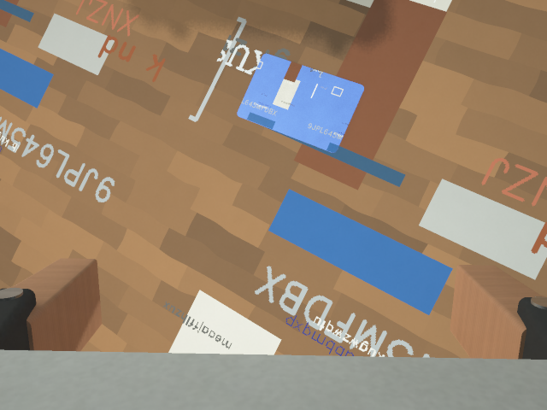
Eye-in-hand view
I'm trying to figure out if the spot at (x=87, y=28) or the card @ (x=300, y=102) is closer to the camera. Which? the card @ (x=300, y=102)
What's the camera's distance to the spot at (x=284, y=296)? 34.0 cm
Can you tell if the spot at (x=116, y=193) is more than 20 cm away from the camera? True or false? true
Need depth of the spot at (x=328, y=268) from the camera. 33.3 cm
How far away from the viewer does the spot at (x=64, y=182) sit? 41.0 cm
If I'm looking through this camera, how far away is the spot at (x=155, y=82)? 39.6 cm
